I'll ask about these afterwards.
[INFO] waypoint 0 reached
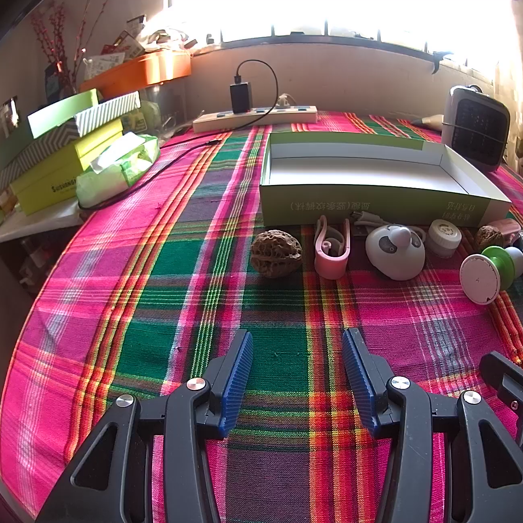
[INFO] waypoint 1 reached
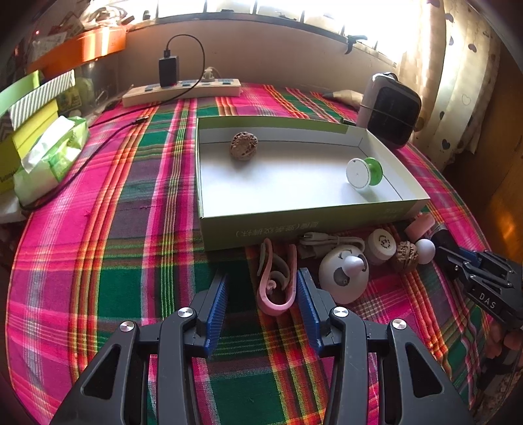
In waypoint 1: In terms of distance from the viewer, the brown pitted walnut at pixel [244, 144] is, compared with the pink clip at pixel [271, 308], farther.
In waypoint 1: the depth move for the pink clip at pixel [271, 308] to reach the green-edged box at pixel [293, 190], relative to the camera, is farther
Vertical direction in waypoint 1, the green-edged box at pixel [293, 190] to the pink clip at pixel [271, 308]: down.
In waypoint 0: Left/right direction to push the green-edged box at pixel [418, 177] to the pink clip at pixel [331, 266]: left.
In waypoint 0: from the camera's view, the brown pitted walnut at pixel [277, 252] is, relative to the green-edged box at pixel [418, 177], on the left.
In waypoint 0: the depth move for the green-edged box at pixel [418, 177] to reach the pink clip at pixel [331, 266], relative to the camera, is closer
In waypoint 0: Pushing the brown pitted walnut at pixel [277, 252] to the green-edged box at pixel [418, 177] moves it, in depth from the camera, farther
